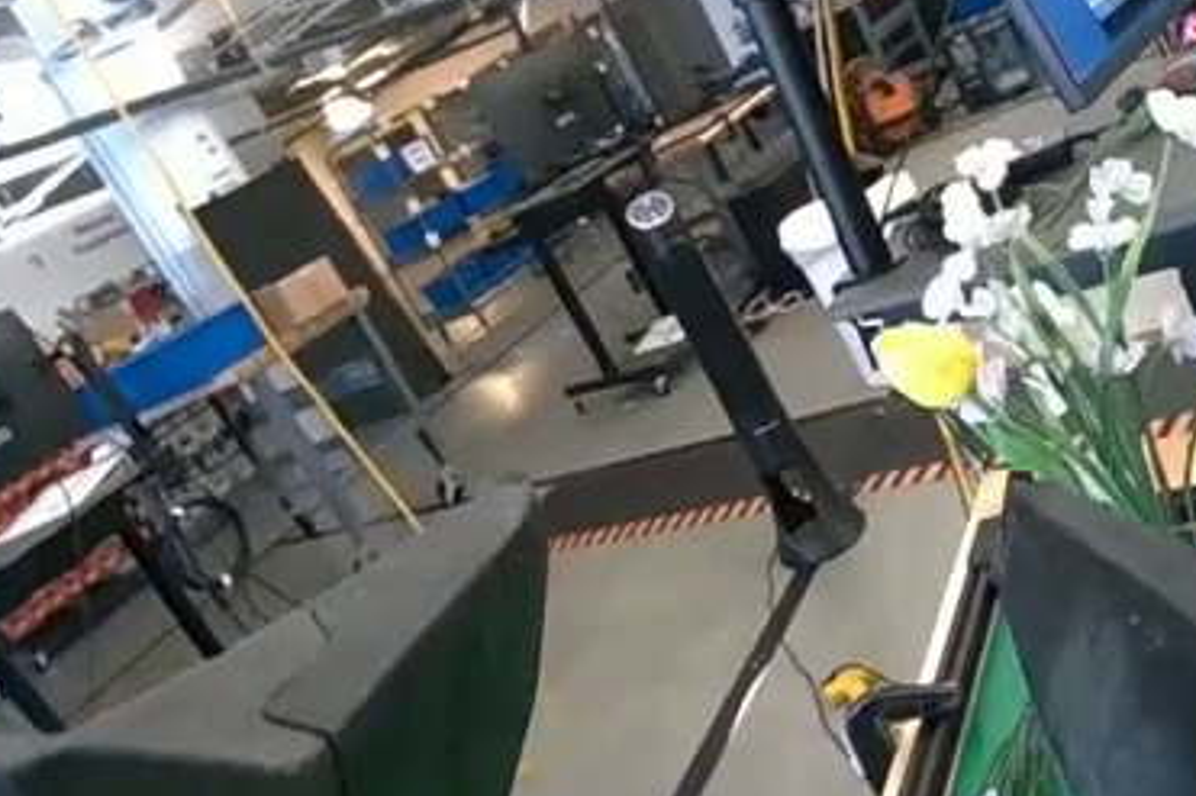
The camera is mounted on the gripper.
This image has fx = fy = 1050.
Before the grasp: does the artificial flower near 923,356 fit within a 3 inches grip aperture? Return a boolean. True
